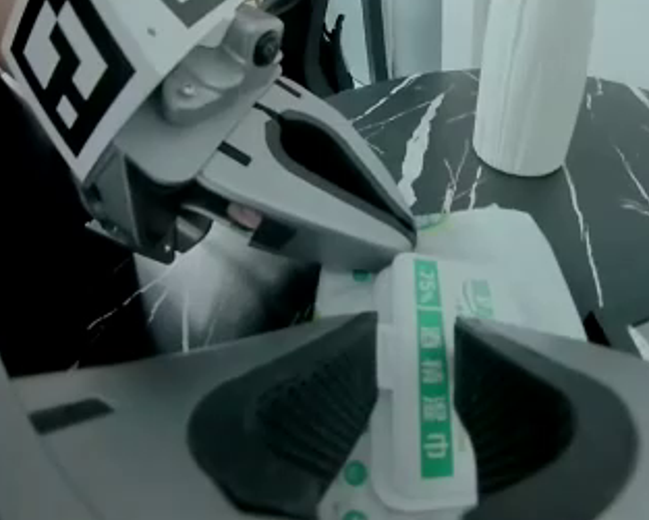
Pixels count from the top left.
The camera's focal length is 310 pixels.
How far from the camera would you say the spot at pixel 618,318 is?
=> roughly 13.1 cm
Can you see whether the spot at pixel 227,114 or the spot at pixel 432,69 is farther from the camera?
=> the spot at pixel 432,69
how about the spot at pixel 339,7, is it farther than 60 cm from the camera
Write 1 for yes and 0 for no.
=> 1
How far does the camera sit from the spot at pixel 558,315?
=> roughly 11.8 cm
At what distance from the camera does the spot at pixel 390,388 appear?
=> roughly 13.2 cm
